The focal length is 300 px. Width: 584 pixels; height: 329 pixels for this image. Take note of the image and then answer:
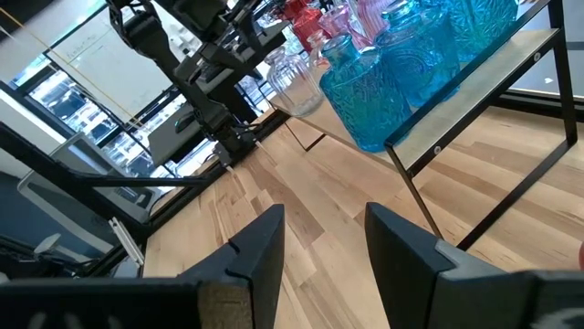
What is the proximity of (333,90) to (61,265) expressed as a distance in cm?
94.5

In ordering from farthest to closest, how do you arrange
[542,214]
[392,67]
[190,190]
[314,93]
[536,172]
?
[190,190]
[314,93]
[536,172]
[542,214]
[392,67]

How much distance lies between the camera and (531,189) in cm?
33.1

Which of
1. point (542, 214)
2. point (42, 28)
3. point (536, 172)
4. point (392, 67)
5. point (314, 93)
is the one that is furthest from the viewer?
point (42, 28)

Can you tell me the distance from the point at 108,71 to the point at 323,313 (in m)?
3.279

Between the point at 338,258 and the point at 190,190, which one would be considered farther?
the point at 190,190

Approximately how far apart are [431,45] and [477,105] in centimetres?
6.8

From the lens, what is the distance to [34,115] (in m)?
2.782

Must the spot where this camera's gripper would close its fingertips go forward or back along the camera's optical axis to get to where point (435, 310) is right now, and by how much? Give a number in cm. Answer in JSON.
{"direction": "back", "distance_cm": 4.8}

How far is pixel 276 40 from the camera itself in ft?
3.910

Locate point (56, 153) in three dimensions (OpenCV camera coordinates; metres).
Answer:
(-1.267, -0.063, 1.532)

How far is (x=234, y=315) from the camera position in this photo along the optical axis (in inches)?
1.88

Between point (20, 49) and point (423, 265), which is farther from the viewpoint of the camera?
point (20, 49)

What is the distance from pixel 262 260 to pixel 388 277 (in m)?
0.040

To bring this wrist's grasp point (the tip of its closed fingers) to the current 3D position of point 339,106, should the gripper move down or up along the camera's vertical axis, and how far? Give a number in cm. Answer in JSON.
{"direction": "up", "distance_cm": 7.2}

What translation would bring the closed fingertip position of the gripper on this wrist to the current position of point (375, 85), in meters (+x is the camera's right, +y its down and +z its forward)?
(0.056, -0.087, 0.145)

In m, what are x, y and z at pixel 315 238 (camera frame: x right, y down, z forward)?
(0.027, 0.117, 0.469)

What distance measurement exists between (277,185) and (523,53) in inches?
18.58

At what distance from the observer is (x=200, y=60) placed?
16.47 inches

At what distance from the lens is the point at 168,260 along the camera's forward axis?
0.683 meters

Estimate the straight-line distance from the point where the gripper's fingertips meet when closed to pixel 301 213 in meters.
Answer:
0.429

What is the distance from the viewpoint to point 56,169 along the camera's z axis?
0.681 meters

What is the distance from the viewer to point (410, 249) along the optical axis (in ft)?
0.233

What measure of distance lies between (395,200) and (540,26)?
0.832ft

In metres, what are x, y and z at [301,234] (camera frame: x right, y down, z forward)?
(0.005, 0.115, 0.494)

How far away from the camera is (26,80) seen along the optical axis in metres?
2.749

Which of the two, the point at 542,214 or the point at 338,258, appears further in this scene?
the point at 338,258
